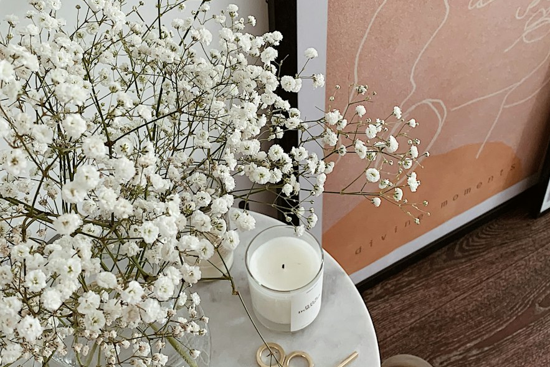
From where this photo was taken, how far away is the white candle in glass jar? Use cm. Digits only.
99.3
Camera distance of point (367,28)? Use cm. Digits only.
112.4
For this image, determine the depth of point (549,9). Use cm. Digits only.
131.0
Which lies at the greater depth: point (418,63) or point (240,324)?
point (418,63)
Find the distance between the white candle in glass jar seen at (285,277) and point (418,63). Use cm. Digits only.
32.6
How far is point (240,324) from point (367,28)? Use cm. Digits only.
31.3
